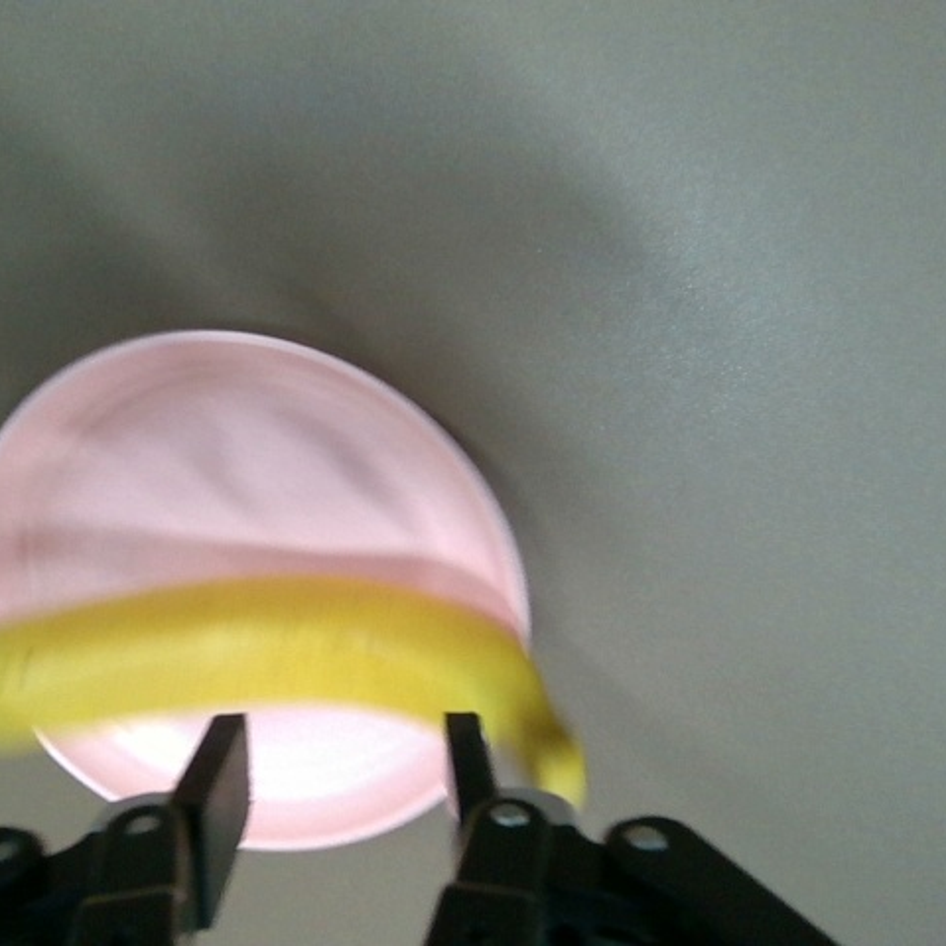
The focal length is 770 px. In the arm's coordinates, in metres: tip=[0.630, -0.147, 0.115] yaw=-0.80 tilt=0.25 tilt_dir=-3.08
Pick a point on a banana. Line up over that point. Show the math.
Banana: pixel (255, 653)
Going straight down, the gripper lands at: (383, 638)
Error right in the image ~ -0.035 m
Error up in the image ~ -0.003 m
Image right, in the arm's axes = (cos(yaw), sin(yaw)) = (cos(-0.80), sin(-0.80)) = (0.697, -0.717)
Image up, in the arm's axes = (-sin(yaw), cos(yaw)) = (0.717, 0.697)
Move = error right * image right + error up * image up = -0.035 * (0.697, -0.717) + (-0.003) * (0.717, 0.697) = (-0.027, 0.023) m
New position = tip + move = (0.630, -0.147) + (-0.027, 0.023) = (0.603, -0.124) m
Distance to move = sqrt((-0.027)**2 + 0.023**2) = 0.035 m
Lined up before the move (within 0.02 m)? 0.035 >= 0.02, so no
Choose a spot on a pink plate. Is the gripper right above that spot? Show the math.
Pink plate: pixel (215, 454)
Going straight down, the gripper lands at: (383, 638)
Error right in the image ~ -0.070 m
Error up in the image ~ 0.032 m
Image right, in the arm's axes = (cos(yaw), sin(yaw)) = (cos(-0.80), sin(-0.80)) = (0.697, -0.717)
Image up, in the arm's axes = (-sin(yaw), cos(yaw)) = (0.717, 0.697)
Move = error right * image right + error up * image up = -0.070 * (0.697, -0.717) + 0.032 * (0.717, 0.697) = (-0.026, 0.072) m
New position = tip + move = (0.630, -0.147) + (-0.026, 0.072) = (0.604, -0.075) m
Distance to move = sqrt((-0.026)**2 + 0.072**2) = 0.077 m
Lined up (within 0.02 m)? 0.077 >= 0.02, so no
